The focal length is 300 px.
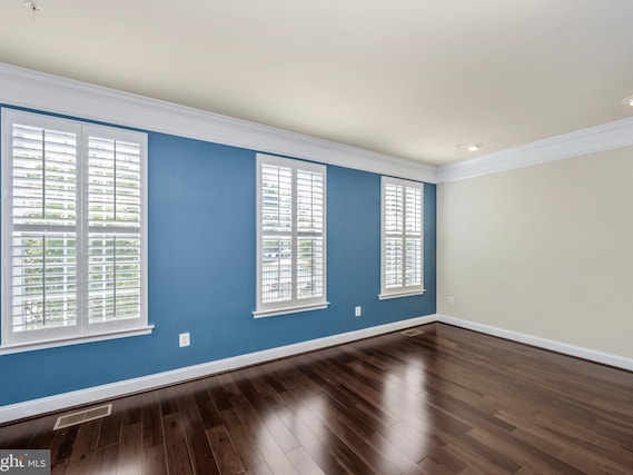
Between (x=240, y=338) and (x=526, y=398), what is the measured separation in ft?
9.04

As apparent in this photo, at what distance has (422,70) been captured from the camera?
2.24 metres

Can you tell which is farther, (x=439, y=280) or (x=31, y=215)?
(x=439, y=280)

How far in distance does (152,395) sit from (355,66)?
10.5 feet

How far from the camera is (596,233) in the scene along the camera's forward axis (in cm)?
331

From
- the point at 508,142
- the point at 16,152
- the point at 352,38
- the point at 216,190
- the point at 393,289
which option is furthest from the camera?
the point at 393,289

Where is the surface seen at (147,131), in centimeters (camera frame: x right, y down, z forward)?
(-155, -97, 286)

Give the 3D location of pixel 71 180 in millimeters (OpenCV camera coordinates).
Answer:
(-1962, -456, 2533)

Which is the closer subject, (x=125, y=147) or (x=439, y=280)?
(x=125, y=147)

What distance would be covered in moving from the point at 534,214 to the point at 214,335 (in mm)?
4184

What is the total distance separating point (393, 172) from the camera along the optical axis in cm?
455

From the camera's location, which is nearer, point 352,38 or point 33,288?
point 352,38

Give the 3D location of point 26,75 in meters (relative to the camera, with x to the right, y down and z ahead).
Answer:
(-2.19, -1.23, 2.40)

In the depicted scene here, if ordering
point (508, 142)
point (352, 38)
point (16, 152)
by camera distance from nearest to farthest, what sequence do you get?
1. point (352, 38)
2. point (16, 152)
3. point (508, 142)

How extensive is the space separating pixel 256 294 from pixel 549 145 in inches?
157

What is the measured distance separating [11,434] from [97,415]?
1.57 ft

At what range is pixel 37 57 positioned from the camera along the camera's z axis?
2.23 m

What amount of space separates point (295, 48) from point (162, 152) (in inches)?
64.7

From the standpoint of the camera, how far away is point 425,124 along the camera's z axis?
3.24 m

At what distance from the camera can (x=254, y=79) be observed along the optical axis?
2444mm

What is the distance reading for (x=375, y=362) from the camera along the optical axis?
3430 mm

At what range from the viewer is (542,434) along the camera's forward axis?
2077 millimetres

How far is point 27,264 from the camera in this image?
239cm
